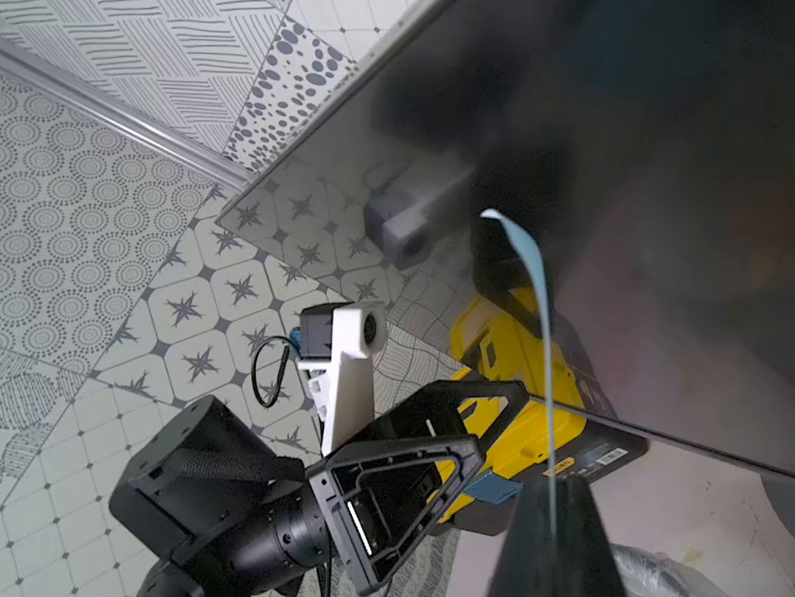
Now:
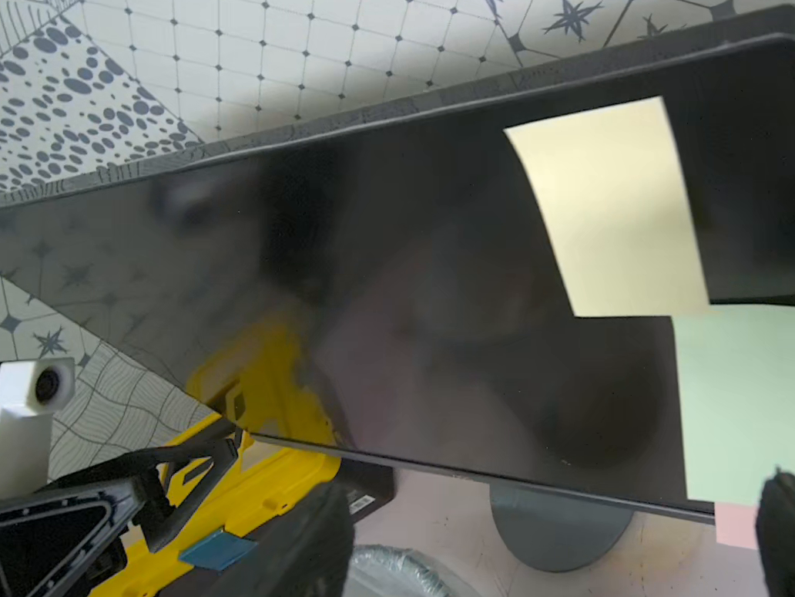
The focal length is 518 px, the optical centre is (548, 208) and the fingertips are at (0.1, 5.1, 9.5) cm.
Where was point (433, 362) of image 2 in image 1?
[669, 314]
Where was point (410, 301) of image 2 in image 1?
[636, 247]
